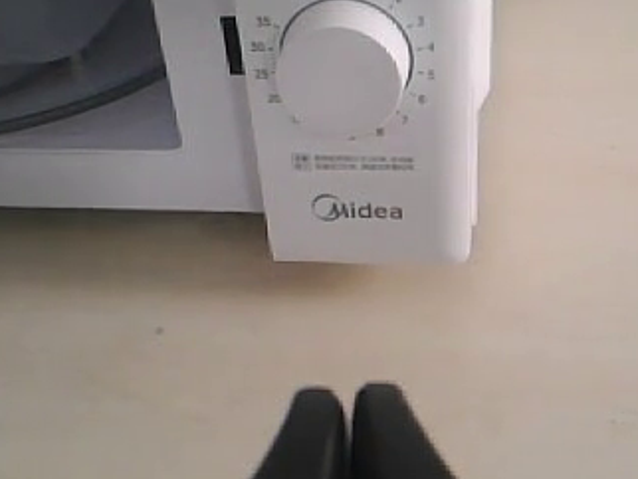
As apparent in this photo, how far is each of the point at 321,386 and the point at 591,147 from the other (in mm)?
203

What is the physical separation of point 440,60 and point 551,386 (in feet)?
0.410

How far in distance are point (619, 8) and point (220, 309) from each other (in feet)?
1.127

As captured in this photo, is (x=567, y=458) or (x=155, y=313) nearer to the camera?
(x=567, y=458)

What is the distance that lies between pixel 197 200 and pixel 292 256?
2.11 inches

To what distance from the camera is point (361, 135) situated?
33.5 centimetres

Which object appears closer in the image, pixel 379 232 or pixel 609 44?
pixel 379 232

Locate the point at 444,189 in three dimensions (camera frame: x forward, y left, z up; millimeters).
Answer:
(360, -47, 19)

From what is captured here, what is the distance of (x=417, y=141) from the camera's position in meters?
0.347

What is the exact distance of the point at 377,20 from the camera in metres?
0.312

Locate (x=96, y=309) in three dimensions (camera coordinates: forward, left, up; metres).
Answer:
(0.412, 0.093, -0.029)

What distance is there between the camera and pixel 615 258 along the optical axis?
40.8 centimetres

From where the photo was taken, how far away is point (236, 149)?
0.382 metres

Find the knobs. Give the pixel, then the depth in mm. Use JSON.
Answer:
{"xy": [341, 70], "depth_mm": 317}

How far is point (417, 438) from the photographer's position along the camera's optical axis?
100 mm

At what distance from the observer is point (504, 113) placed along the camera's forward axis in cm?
51.1

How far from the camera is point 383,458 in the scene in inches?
3.80

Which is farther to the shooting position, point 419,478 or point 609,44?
point 609,44
